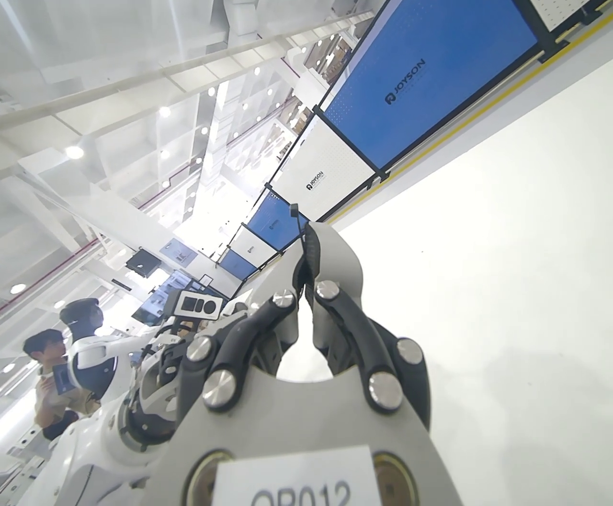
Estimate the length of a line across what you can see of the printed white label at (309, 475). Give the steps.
Actual span ≈ 3.3 cm
Opposite edges: (215, 475), (375, 475)
Apparent span = 375 - 215 = 160 px
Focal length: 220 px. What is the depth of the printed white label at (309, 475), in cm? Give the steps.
Depth = focal length × actual span / apparent span = 220 × 3.3 / 160 = 4.5 cm
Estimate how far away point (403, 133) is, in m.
1.83
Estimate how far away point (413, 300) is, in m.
0.28
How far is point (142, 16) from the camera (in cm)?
278.5
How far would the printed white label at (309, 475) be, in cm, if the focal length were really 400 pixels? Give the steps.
Depth = focal length × actual span / apparent span = 400 × 3.3 / 160 = 8.2 cm
